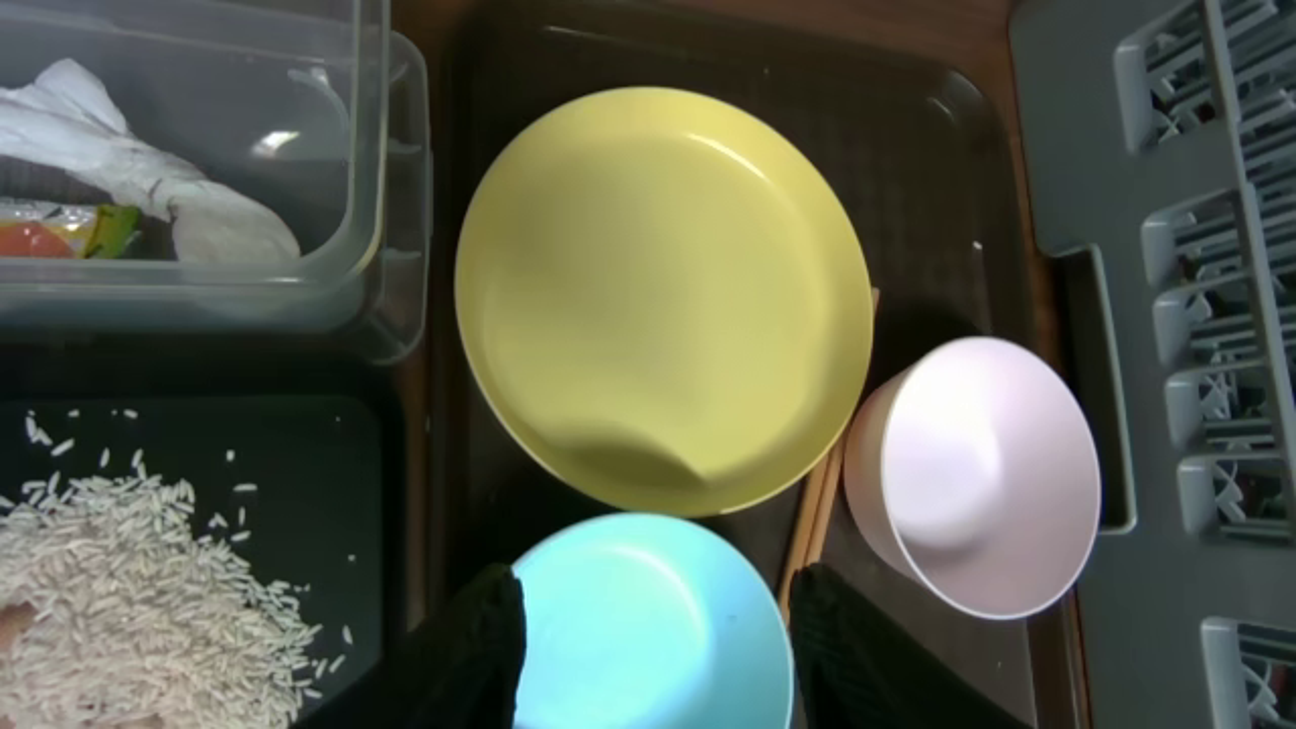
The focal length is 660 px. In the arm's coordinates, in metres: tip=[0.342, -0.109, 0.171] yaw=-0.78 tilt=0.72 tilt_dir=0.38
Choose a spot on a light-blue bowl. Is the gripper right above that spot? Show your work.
Light-blue bowl: pixel (638, 596)
Going straight down, the gripper lands at: (501, 532)
Gap right in the picture ≈ 0.056 m
Gap up in the picture ≈ -0.026 m
Picture right, in the arm's axes = (cos(yaw), sin(yaw)) = (cos(-0.78), sin(-0.78)) = (0.711, -0.703)
Picture up, in the arm's axes = (-sin(yaw), cos(yaw)) = (0.703, 0.711)
Move = gap right * picture right + gap up * picture up = 0.056 * (0.711, -0.703) + (-0.026) * (0.703, 0.711) = (0.022, -0.058) m
Goal = tip + move = (0.342, -0.109) + (0.022, -0.058) = (0.364, -0.167) m
Length of the move = sqrt(0.022^2 + (-0.058)^2) = 0.062 m
Lined up (within 0.02 m)? 0.062 >= 0.02, so no
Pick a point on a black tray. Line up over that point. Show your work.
Black tray: pixel (333, 466)
Going straight down, the gripper lands at: (501, 532)
Gap right in the picture ≈ -0.061 m
Gap up in the picture ≈ 0.024 m
Picture right, in the arm's axes = (cos(yaw), sin(yaw)) = (cos(-0.78), sin(-0.78)) = (0.711, -0.703)
Picture up, in the arm's axes = (-sin(yaw), cos(yaw)) = (0.703, 0.711)
Move = gap right * picture right + gap up * picture up = -0.061 * (0.711, -0.703) + 0.024 * (0.703, 0.711) = (-0.026, 0.060) m
Goal = tip + move = (0.342, -0.109) + (-0.026, 0.060) = (0.316, -0.049) m
Length of the move = sqrt((-0.026)^2 + 0.060^2) = 0.065 m
Lined up already (within 0.02 m)? 0.065 >= 0.02, so no
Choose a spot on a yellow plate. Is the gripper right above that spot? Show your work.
Yellow plate: pixel (659, 294)
Going straight down, the gripper lands at: (501, 532)
Gap right in the picture ≈ 0.063 m
Gap up in the picture ≈ 0.103 m
Picture right, in the arm's axes = (cos(yaw), sin(yaw)) = (cos(-0.78), sin(-0.78)) = (0.711, -0.703)
Picture up, in the arm's axes = (-sin(yaw), cos(yaw)) = (0.703, 0.711)
Move = gap right * picture right + gap up * picture up = 0.063 * (0.711, -0.703) + 0.103 * (0.703, 0.711) = (0.117, 0.029) m
Goal = tip + move = (0.342, -0.109) + (0.117, 0.029) = (0.459, -0.080) m
Length of the move = sqrt(0.117^2 + 0.029^2) = 0.121 m
Lined up (within 0.02 m)? 0.121 >= 0.02, so no
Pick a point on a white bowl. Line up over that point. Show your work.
White bowl: pixel (981, 476)
Going straight down, the gripper lands at: (501, 532)
Gap right in the picture ≈ 0.232 m
Gap up in the picture ≈ 0.026 m
Picture right, in the arm's axes = (cos(yaw), sin(yaw)) = (cos(-0.78), sin(-0.78)) = (0.711, -0.703)
Picture up, in the arm's axes = (-sin(yaw), cos(yaw)) = (0.703, 0.711)
Move = gap right * picture right + gap up * picture up = 0.232 * (0.711, -0.703) + 0.026 * (0.703, 0.711) = (0.183, -0.145) m
Goal = tip + move = (0.342, -0.109) + (0.183, -0.145) = (0.525, -0.254) m
Length of the move = sqrt(0.183^2 + (-0.145)^2) = 0.233 m
Lined up already (within 0.02 m)? 0.233 >= 0.02, so no
